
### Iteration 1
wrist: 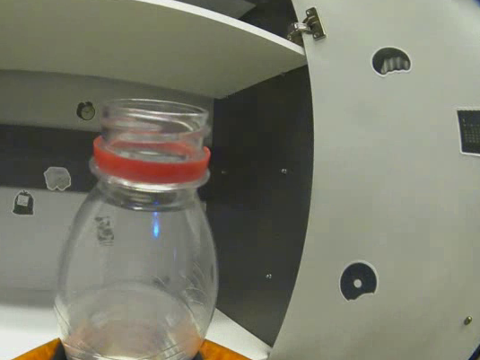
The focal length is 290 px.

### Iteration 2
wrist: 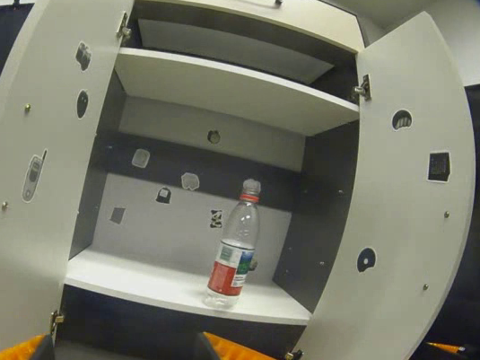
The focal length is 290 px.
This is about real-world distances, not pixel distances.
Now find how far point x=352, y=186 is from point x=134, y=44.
58.1 centimeters
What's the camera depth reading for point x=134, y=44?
57.8 centimeters
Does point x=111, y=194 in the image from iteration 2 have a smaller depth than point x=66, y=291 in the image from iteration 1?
No
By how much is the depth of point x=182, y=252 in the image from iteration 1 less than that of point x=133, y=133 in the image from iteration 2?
60.3 centimeters
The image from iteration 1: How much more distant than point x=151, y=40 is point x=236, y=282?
11.9 centimeters
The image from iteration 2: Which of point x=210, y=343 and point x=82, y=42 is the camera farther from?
Point x=82, y=42
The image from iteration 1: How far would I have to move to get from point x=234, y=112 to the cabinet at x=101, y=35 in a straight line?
27.9 centimeters
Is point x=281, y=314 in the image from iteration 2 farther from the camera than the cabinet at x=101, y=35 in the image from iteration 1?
Yes
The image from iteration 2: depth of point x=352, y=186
53.7 centimeters
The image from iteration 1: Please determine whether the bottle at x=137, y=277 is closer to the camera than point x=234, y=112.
Yes
